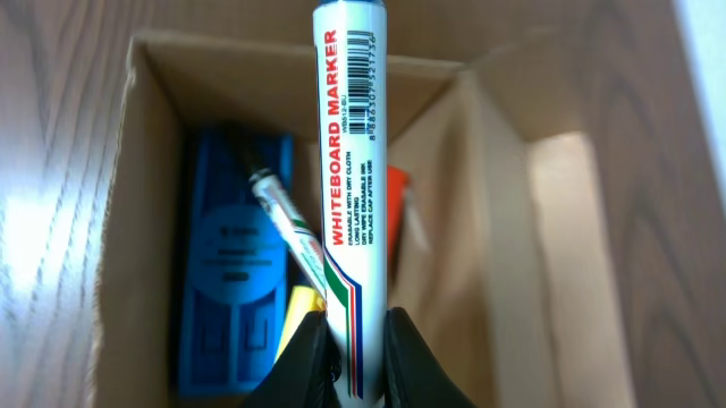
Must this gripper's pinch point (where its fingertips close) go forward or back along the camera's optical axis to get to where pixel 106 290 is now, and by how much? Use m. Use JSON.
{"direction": "forward", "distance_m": 0.031}

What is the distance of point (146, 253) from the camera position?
162 mm

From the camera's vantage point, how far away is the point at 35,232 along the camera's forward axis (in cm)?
19.9

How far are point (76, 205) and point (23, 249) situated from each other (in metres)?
0.033

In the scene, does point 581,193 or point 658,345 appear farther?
point 658,345

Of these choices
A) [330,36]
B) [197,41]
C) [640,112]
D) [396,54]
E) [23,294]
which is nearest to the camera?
[330,36]

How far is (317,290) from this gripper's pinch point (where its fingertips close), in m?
0.105

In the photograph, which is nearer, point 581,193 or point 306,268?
point 306,268

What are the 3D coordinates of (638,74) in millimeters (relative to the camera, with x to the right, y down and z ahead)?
(259, -119, 339)

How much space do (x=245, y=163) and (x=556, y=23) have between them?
0.987ft

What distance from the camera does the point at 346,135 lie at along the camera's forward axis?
7.7cm

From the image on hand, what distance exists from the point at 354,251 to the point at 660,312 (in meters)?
0.335

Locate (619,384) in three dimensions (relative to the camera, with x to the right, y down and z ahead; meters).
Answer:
(0.165, 0.116, 0.231)

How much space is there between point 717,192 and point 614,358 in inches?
8.83

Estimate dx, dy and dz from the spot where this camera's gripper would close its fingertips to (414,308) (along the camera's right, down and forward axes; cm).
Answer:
(3.1, 2.5, 11.2)

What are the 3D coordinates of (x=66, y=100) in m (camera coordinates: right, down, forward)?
(-0.173, -0.060, 0.215)

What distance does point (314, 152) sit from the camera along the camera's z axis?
0.243 m

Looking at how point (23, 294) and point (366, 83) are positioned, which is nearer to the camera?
point (366, 83)

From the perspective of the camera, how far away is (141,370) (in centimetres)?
15.5

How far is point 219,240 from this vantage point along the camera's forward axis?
0.645 ft

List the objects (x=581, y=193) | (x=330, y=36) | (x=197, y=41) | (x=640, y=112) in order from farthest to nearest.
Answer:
(x=640, y=112) → (x=581, y=193) → (x=197, y=41) → (x=330, y=36)

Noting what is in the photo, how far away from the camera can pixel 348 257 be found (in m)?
0.082

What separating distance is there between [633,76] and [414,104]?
277mm

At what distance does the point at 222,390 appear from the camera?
18.4 centimetres

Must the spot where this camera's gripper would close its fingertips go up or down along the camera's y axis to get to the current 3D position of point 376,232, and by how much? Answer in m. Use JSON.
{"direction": "up", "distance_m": 0.028}

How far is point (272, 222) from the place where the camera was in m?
0.203

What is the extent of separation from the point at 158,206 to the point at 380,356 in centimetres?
14.0
